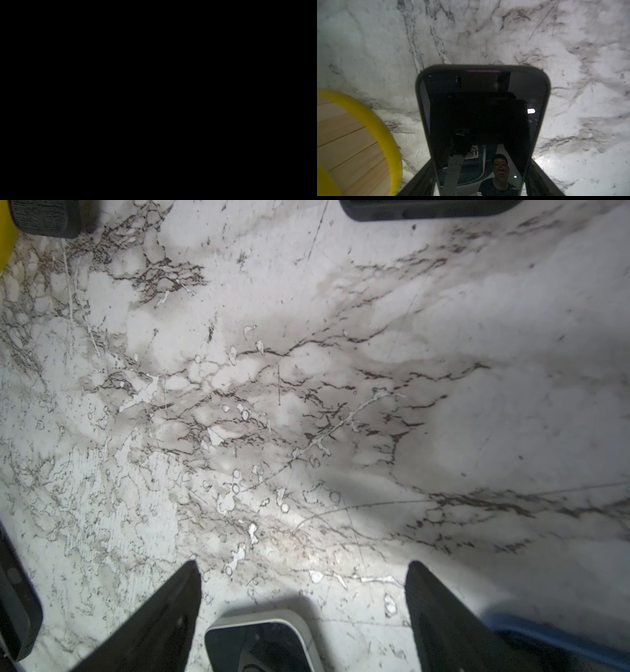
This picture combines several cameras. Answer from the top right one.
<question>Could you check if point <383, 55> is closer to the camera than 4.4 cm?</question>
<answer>No</answer>
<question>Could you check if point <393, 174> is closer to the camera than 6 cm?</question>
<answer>No</answer>
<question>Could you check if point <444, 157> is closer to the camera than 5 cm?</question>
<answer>No</answer>
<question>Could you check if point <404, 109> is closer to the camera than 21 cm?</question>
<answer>Yes</answer>
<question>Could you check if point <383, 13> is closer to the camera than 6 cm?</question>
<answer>No</answer>
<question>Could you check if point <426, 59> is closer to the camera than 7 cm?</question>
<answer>No</answer>
